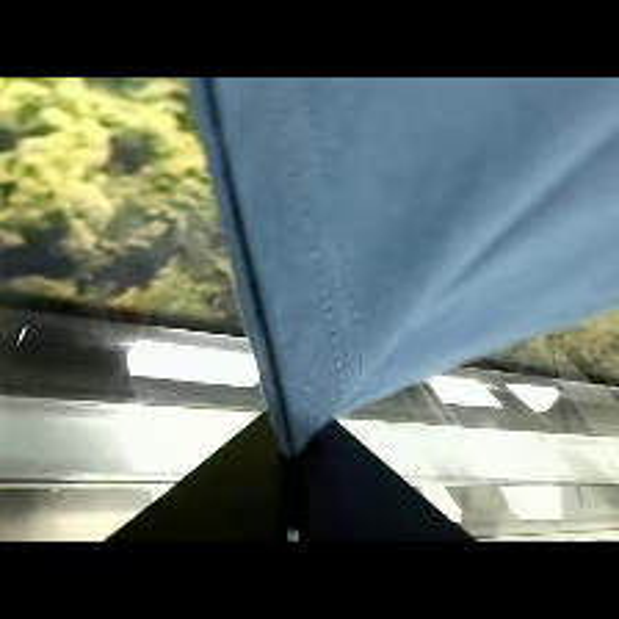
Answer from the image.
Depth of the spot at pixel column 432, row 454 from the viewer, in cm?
33.2
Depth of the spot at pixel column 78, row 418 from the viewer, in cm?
23.9
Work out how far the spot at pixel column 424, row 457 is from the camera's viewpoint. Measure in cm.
33.2
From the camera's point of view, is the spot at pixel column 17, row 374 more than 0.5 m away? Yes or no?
No.
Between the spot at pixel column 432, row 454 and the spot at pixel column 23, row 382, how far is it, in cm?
20.0
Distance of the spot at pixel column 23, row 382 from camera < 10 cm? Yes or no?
No.
